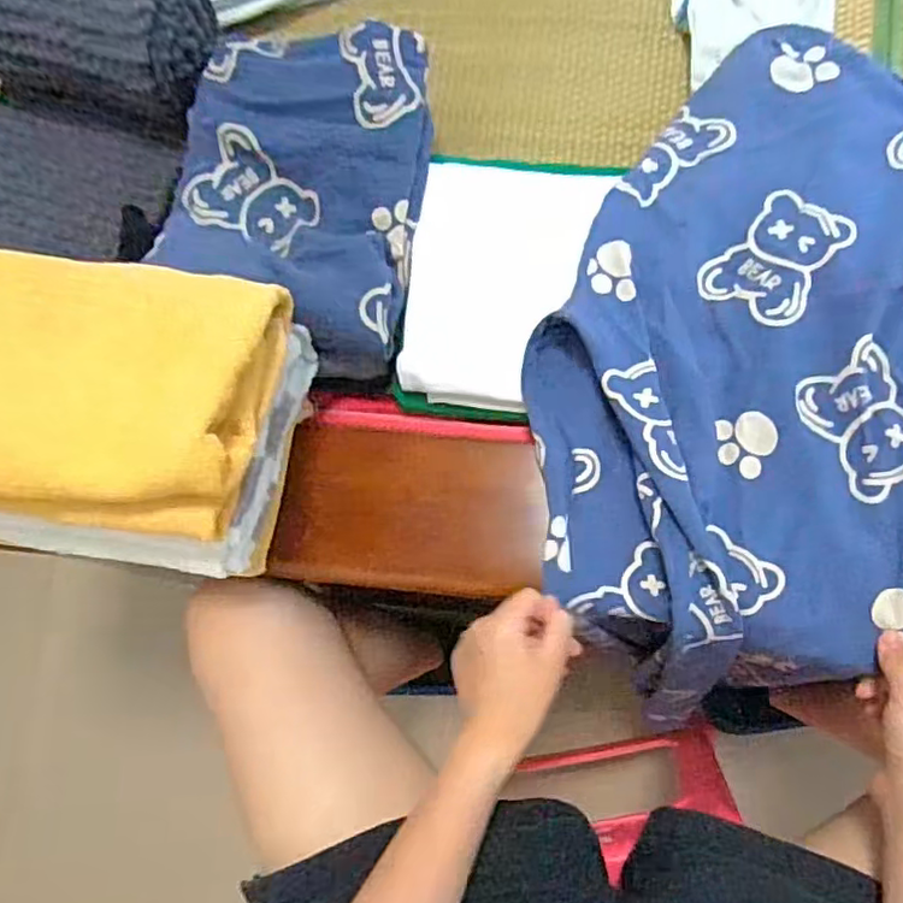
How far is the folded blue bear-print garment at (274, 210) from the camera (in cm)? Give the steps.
Endpoints: (366, 22), (366, 383)
Real span ≈ 27.2 cm
Span in pixels = 383 - 22 = 361 px
Focal length ≈ 720 px
Depth = focal length × real span / span in pixels = 720 × 27.2 / 361 = 54.2 cm
